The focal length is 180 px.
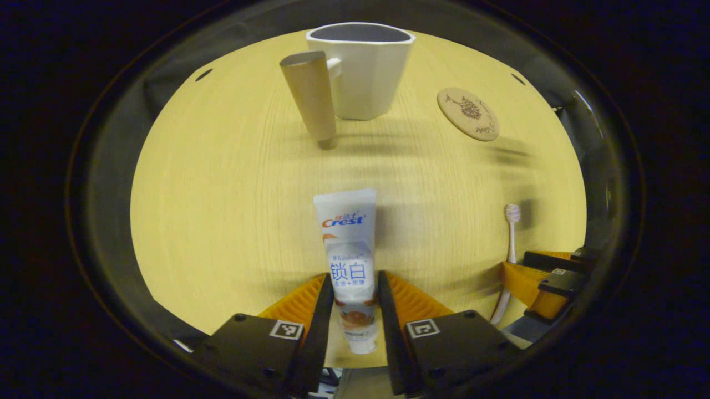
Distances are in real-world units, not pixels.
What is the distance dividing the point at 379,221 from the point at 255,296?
0.15 metres

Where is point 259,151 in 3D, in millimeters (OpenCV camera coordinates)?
(-99, -60, 157)

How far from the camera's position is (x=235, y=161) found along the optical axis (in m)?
0.16

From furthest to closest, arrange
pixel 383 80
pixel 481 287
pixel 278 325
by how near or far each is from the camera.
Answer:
pixel 481 287
pixel 383 80
pixel 278 325

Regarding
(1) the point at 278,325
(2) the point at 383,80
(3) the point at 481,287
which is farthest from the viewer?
(3) the point at 481,287

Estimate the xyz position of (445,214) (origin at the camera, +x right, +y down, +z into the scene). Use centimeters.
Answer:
(8.3, 1.2, 14.6)

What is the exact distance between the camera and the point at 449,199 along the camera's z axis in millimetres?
148

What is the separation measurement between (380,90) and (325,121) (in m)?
0.06

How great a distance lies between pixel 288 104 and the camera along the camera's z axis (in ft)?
0.54

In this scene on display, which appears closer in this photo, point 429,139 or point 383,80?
point 383,80

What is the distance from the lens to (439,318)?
6.3 cm

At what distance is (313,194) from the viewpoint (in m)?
0.15

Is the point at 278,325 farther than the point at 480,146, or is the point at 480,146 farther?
the point at 480,146

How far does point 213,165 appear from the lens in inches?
6.17

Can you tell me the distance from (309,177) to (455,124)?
16.8 cm

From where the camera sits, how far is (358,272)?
111mm

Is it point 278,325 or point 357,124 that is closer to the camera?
point 278,325

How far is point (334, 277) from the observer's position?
0.11 m

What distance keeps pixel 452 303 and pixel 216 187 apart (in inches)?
11.43

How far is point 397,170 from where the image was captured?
15.2 cm

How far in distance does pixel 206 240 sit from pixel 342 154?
0.610ft

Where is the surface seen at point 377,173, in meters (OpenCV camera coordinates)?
(0.020, -0.030, 0.152)

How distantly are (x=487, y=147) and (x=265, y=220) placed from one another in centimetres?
25.5
